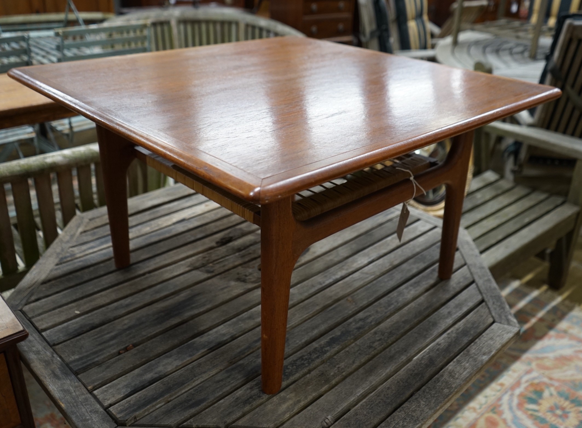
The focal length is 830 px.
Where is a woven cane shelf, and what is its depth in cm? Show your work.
Position in the image: (308, 196)
Endpoints: (141, 159), (434, 164)
Apparent span = sqrt((434 - 141)^2 + (164 - 159)^2) = 293 px
Actual span: about 74.2 cm
Depth = focal length * actual span / apparent span = 830 * 74.2 / 293 = 210.2 cm
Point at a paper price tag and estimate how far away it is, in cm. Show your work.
Position in the image: (402, 221)
Endpoints: (398, 240), (405, 204)
Apparent span = sqrt((405 - 398)^2 + (240 - 204)^2) = 37 px
Actual span: about 9.4 cm
Depth = focal length * actual span / apparent span = 830 * 9.4 / 37 = 210.9 cm
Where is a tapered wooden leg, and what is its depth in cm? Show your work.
Position in the image: (275, 287)
Endpoints: (271, 392), (278, 201)
Apparent span = sqrt((278 - 271)^2 + (392 - 201)^2) = 191 px
Actual span: about 43.0 cm
Depth = focal length * actual span / apparent span = 830 * 43.0 / 191 = 186.9 cm
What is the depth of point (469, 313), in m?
2.328
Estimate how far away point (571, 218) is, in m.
3.035
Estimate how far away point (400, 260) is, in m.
2.558
